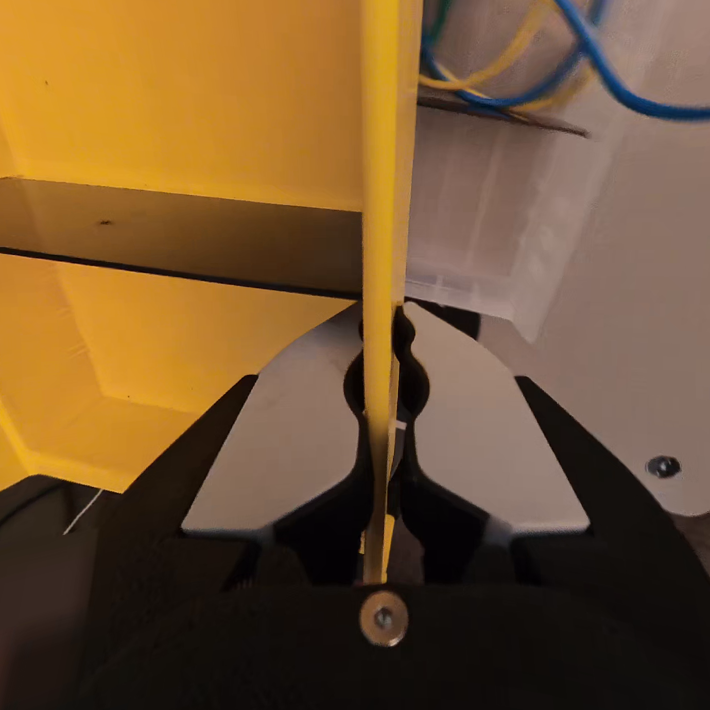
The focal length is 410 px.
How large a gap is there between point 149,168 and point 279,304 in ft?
0.253

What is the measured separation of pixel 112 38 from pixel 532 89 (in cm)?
25.6

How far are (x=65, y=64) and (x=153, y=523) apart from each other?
18.4cm

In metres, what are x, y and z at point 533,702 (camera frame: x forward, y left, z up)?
(0.045, -0.019, -0.036)

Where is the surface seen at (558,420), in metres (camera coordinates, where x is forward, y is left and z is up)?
(0.082, -0.041, -0.013)

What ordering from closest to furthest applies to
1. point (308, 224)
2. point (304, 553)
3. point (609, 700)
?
point (609, 700) → point (304, 553) → point (308, 224)

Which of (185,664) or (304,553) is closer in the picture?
(185,664)

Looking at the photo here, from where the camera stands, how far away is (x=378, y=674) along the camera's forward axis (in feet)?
0.157

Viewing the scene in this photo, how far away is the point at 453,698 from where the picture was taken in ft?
0.150

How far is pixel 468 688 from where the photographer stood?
0.151 feet

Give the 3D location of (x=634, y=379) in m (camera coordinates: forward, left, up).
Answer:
(0.390, -0.278, -0.023)

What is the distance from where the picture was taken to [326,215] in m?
0.160

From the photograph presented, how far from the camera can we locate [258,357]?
0.215 m

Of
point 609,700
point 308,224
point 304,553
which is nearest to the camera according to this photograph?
point 609,700

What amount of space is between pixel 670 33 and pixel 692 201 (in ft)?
0.388

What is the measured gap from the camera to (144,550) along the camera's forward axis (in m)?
0.066

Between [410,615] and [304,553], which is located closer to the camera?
[410,615]

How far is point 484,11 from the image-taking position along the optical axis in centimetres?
26.7

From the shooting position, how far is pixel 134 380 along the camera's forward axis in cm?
24.4

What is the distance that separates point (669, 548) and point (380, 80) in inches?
3.41

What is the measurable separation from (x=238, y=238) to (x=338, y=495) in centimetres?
10.4

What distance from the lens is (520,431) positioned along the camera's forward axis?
8.0 centimetres
